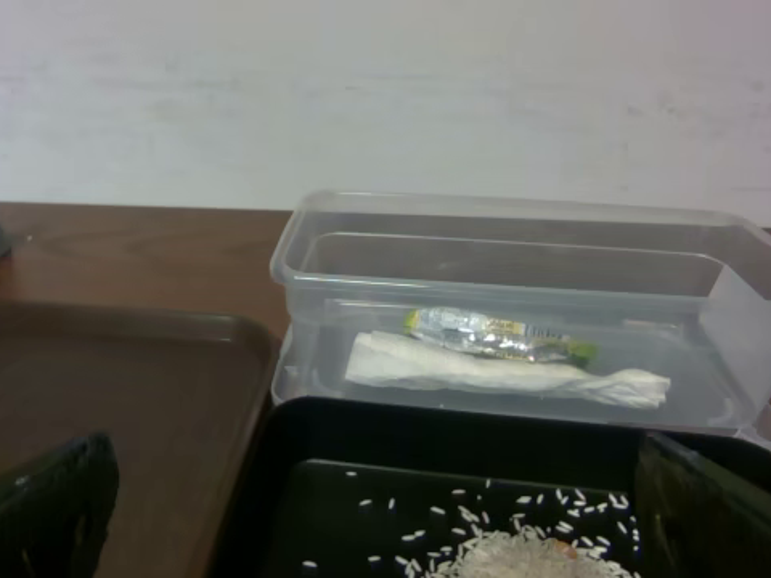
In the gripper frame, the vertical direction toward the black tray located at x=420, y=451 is down.
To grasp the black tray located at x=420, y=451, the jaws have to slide right.
